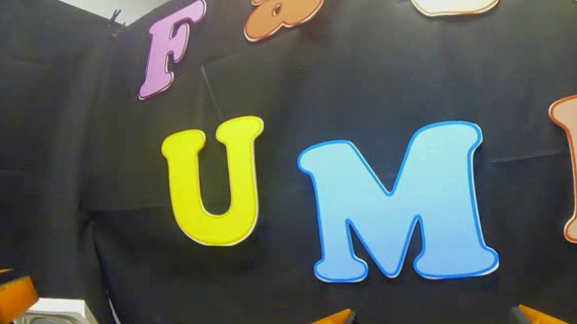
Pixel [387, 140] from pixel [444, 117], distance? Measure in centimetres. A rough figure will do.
Best guess: 11 cm.
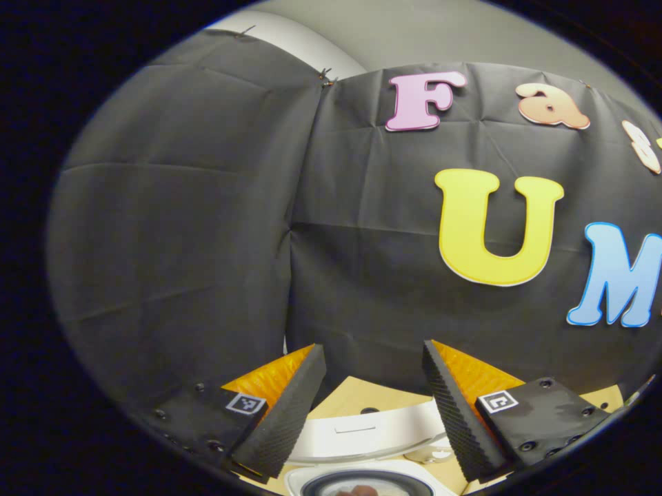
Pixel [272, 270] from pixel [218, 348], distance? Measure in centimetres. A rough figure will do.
Best guess: 37 cm.
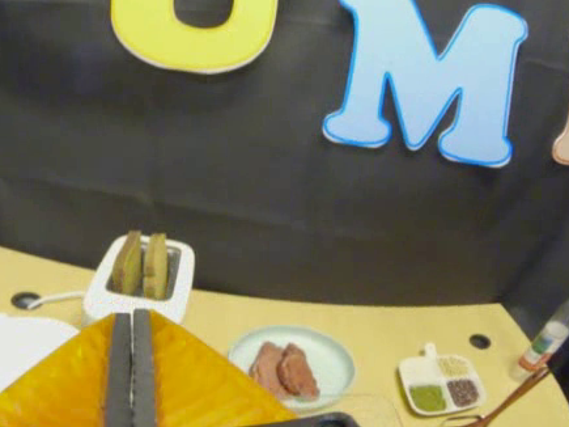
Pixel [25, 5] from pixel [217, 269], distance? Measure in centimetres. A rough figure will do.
Best guess: 71 cm.
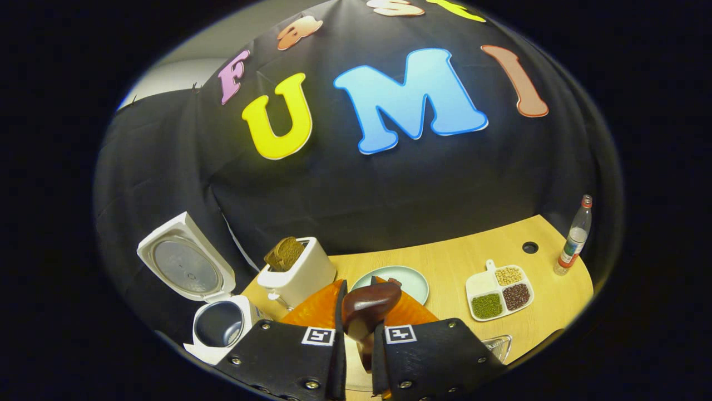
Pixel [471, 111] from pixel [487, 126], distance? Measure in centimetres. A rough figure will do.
Best guess: 6 cm.
